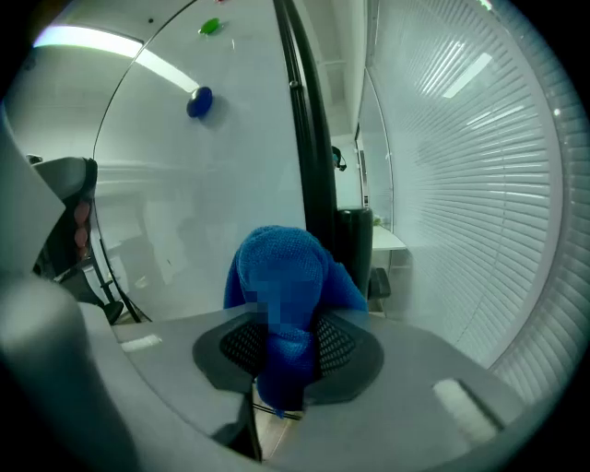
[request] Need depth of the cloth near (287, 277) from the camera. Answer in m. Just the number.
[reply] 0.082
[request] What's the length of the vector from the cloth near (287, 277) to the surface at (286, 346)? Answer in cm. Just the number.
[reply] 4.6
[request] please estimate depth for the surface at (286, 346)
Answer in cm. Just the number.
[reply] 7.5
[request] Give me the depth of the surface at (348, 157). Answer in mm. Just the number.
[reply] 2117
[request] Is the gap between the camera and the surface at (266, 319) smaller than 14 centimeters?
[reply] Yep
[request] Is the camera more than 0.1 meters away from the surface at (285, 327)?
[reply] Nope
